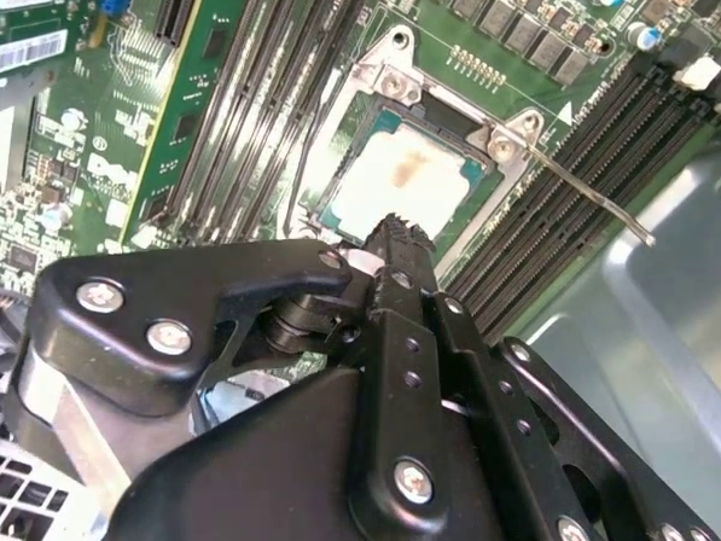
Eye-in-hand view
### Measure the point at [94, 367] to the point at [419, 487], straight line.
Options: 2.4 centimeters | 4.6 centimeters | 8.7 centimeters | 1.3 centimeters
4.6 centimeters

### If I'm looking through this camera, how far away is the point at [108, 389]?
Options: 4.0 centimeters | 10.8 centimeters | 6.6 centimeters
6.6 centimeters

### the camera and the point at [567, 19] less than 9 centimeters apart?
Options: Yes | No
No

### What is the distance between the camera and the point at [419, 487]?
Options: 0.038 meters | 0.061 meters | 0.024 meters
0.061 meters

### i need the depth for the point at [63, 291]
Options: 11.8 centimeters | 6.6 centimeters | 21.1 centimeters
6.6 centimeters

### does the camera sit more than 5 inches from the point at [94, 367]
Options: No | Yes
No

